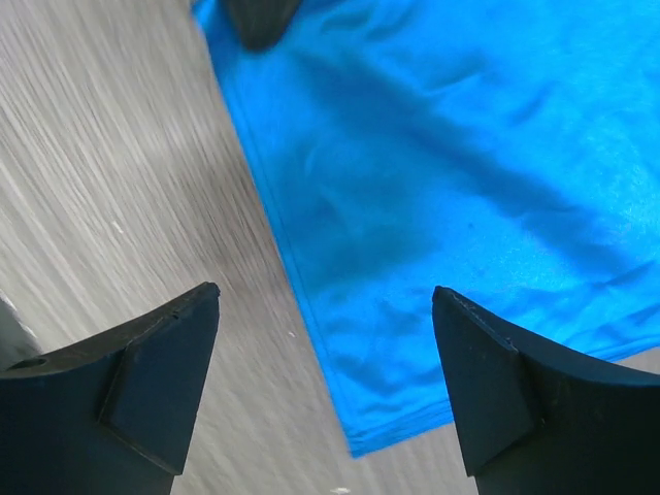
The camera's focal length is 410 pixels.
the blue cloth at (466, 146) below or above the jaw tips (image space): Above.
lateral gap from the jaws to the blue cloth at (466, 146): 0.065m right.
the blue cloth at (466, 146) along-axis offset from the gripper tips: 0.072m.
